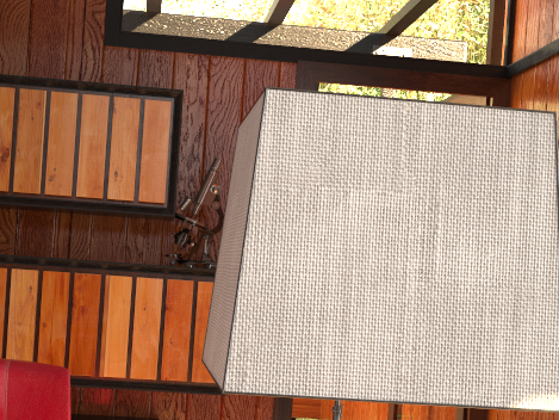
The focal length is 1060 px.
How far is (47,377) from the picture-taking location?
236cm

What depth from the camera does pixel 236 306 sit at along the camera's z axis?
36.6 inches

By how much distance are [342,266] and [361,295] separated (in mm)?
31

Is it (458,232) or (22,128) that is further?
(22,128)

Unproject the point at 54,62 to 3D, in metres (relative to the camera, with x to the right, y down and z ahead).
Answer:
(-0.75, -0.48, 3.53)

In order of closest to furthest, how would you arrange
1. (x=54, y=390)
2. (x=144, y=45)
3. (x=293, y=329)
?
(x=293, y=329), (x=54, y=390), (x=144, y=45)

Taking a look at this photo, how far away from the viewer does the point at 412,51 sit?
3.71m

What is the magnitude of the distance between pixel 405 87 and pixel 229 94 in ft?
1.98

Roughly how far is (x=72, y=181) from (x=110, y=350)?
1.71ft

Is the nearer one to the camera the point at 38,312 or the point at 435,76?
the point at 38,312

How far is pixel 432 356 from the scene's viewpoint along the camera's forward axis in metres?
0.95

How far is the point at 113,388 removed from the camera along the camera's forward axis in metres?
3.20

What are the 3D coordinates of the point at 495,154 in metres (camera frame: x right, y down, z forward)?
(0.20, -0.05, 0.98)

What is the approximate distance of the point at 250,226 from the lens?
941 mm

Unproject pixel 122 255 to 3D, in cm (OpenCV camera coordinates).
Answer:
(-53, 15, 352)

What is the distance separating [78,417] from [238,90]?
47.8 inches

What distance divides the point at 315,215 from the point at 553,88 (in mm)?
2536

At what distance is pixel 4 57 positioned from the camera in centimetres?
350

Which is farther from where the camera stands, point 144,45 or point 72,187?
point 144,45

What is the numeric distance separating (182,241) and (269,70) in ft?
2.26

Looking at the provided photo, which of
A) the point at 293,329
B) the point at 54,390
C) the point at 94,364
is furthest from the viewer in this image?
the point at 94,364

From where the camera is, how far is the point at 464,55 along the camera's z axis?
373 cm

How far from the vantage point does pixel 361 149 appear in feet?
3.16
